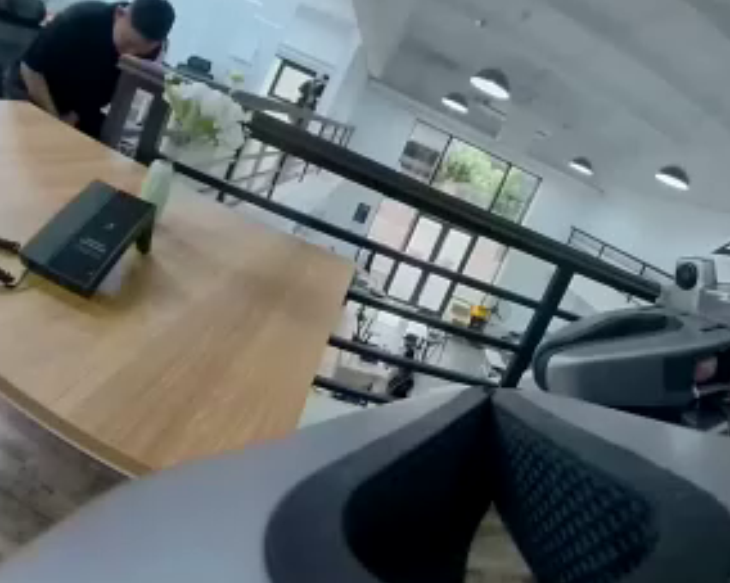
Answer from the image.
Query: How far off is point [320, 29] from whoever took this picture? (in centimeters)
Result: The camera is 475.1 cm from point [320, 29].
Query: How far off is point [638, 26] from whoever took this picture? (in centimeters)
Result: The camera is 269.7 cm from point [638, 26].
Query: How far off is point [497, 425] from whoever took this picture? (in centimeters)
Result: The camera is 10.7 cm from point [497, 425].
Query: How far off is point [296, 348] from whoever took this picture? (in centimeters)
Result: The camera is 63.6 cm from point [296, 348].
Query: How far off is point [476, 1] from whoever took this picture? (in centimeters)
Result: The camera is 369.0 cm from point [476, 1].
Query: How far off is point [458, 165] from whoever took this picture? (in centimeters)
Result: The camera is 591.1 cm from point [458, 165].
